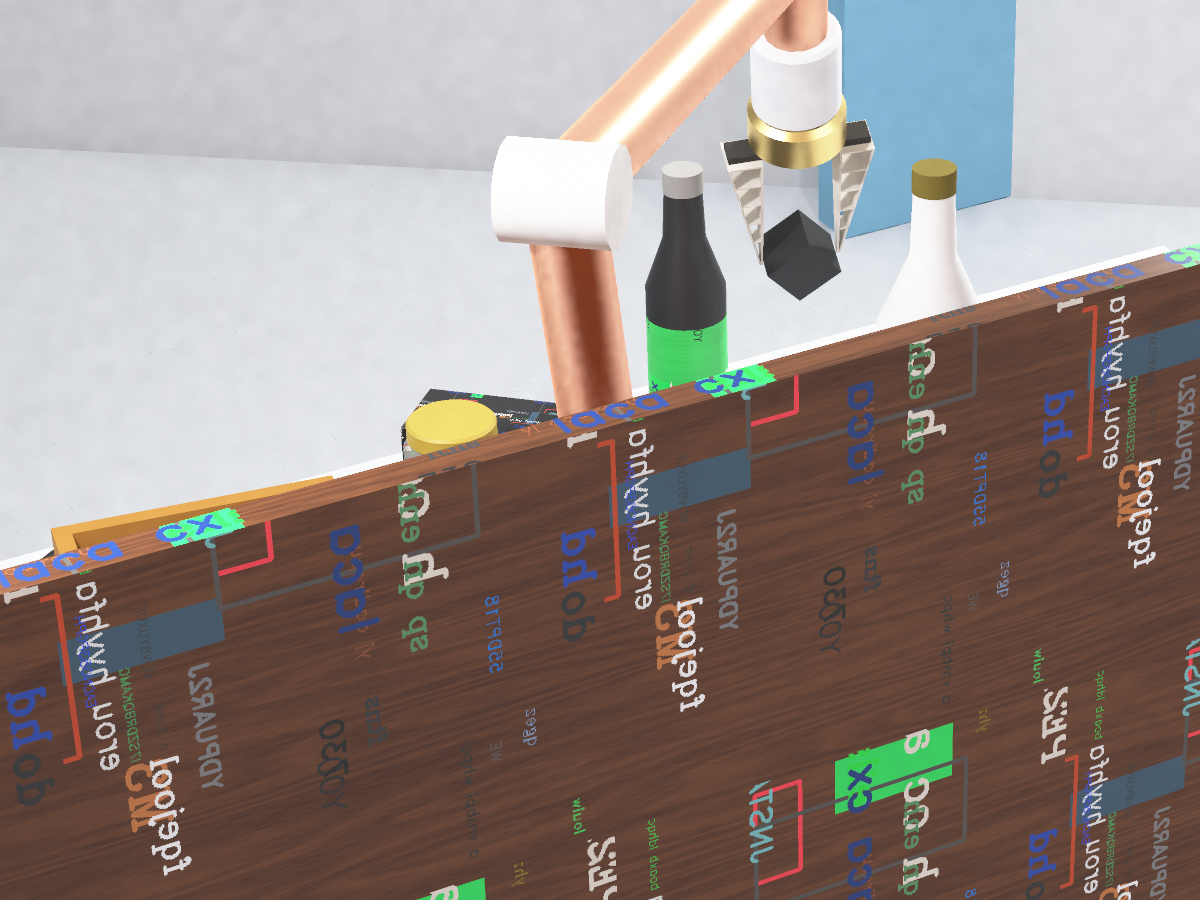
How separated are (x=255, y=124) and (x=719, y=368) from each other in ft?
8.486

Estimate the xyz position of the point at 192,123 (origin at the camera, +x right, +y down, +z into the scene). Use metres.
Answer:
(-0.623, -0.500, 4.853)

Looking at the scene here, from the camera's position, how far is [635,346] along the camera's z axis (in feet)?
13.983

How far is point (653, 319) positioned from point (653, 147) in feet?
1.868

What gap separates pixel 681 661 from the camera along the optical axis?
156.5 centimetres

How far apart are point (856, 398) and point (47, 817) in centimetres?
43.5

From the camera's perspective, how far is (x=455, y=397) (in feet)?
7.687

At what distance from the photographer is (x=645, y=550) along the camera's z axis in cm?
152.5

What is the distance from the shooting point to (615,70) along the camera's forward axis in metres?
4.665

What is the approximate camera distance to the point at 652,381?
2.367 metres

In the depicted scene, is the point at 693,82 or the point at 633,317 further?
the point at 633,317

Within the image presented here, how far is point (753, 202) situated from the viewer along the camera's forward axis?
2.272 m

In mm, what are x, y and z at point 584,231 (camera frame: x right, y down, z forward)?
(-8, -115, 1671)

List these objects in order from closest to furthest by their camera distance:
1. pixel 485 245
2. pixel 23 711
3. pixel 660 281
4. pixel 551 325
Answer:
pixel 23 711 → pixel 551 325 → pixel 660 281 → pixel 485 245

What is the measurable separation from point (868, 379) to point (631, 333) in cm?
275.7

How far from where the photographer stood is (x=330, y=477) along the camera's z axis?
223.7 centimetres

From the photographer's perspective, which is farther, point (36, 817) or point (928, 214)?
point (928, 214)
